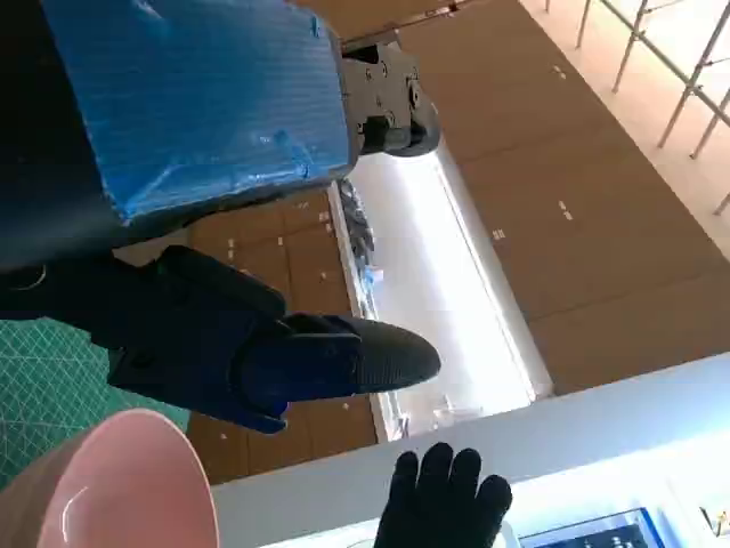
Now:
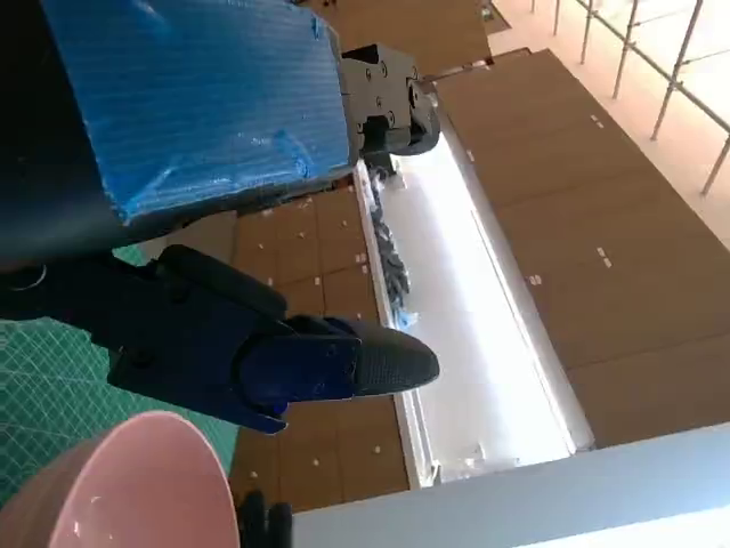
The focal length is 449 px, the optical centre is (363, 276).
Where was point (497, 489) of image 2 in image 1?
[462, 440]
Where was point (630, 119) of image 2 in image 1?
[593, 71]
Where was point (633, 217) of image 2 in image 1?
[594, 171]
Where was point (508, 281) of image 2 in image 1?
[472, 237]
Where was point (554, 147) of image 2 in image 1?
[519, 100]
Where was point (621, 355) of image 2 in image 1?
[580, 306]
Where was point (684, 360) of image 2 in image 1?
[638, 309]
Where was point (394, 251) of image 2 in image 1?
[358, 208]
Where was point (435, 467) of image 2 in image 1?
[403, 420]
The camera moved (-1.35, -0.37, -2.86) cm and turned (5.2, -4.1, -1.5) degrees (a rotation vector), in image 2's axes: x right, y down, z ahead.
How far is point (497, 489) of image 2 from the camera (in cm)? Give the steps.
Same point in image 1: (462, 440)
Lens distortion: small
Corrected for the turn = (462, 440) rotated by (-5.2, 4.1, 1.5) degrees = (496, 495)
Parallax in y = 495 - 489 = 6 px, too small to triangulate
Depth: about 93.8 cm
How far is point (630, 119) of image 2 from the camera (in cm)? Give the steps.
Same point in image 1: (593, 71)
Lens distortion: small
Corrected for the turn = (593, 71) rotated by (-5.2, 4.1, 1.5) degrees = (631, 118)
Parallax in x = 631 - 630 = 1 px, too small to triangulate
Depth: about 300.5 cm
